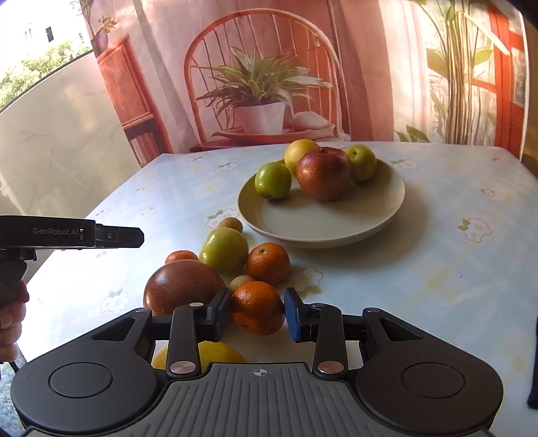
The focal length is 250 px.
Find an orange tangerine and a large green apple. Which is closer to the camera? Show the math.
Orange tangerine: at (256, 308), depth: about 12.8 cm
Large green apple: at (224, 250), depth: about 21.4 cm
Depths: 12.8 < 21.4
Answer: orange tangerine
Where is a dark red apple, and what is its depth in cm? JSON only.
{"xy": [183, 286], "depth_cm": 15.0}
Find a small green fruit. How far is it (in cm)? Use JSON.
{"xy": [362, 161], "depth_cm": 27.6}
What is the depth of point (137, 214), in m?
0.403
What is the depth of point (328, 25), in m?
0.373
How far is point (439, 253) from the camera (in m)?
0.192
